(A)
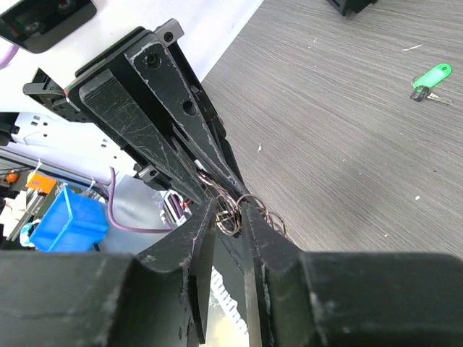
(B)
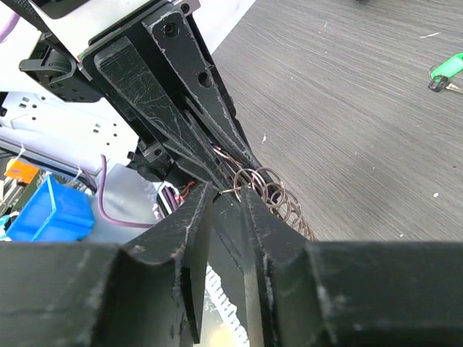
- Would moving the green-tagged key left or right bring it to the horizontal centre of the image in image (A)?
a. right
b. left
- b. left
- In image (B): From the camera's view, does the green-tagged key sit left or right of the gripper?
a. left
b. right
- b. right
